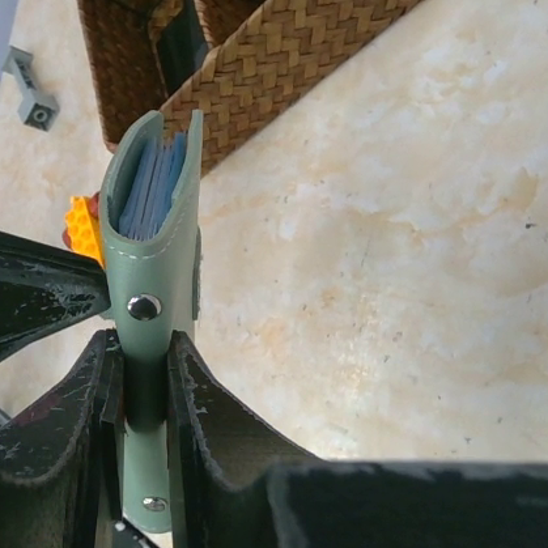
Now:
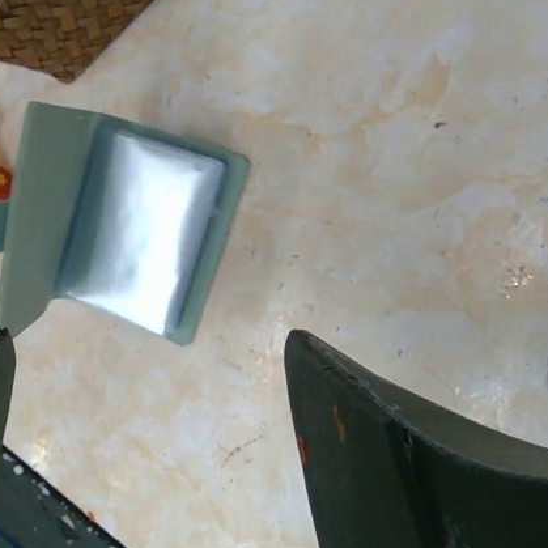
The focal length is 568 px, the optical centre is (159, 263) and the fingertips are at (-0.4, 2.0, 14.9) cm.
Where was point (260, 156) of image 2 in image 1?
[368, 247]
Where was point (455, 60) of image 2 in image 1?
[542, 175]
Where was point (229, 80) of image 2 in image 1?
[341, 184]
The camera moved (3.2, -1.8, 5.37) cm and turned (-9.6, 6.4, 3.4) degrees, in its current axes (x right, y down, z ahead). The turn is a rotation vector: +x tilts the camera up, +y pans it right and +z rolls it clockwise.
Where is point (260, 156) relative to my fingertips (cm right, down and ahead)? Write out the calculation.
Same point in image 1: (368, 247)
Lens distortion: small
Corrected for the turn = (368, 247) rotated by (9.6, -6.4, -3.4) degrees = (298, 142)
Parallax in x = 298 - 260 = 38 px
Pixels from centre = 298 - 159 = 139 px
Depth = (focal length * move right - pixels from centre * move ahead) / parallax = (568 * 3.2 - 139 * 5.37) / 38 = (1817.6 - 746.43) / 38 = 1071.17 / 38 = 28.2 cm
Right of the camera = (x - centre x) * depth / focal length = (260 - 159) * 28.2 / 568 = 5.0 cm
Down from the camera = (y - centre y) * depth / focal length = (156 - 263) * 28.2 / 568 = -5.3 cm
Offset = (right, down, depth) - fingertips = (5.0, -5.3, 28.2) - (-0.4, 2.0, 14.9) = (5.4, -7.3, 13.3) cm
Is that point where the fingertips would close? no
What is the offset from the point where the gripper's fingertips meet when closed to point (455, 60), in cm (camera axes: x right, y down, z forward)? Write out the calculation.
Same point in image 1: (542, 175)
Lens distortion: small
Corrected for the turn = (542, 175) rotated by (9.6, -6.4, -3.4) degrees = (461, 63)
Parallax in x = 461 - 455 = 6 px, too small to triangulate
Estimated depth ≈ 21.3 cm
Right of the camera = (x - centre x) * depth / focal length = (455 - 159) * 21.3 / 568 = 11.1 cm
Down from the camera = (y - centre y) * depth / focal length = (60 - 263) * 21.3 / 568 = -7.6 cm
Offset = (right, down, depth) - fingertips = (11.1, -7.6, 21.3) - (-0.4, 2.0, 14.9) = (11.5, -9.6, 6.4) cm
Is that point where the fingertips would close? no
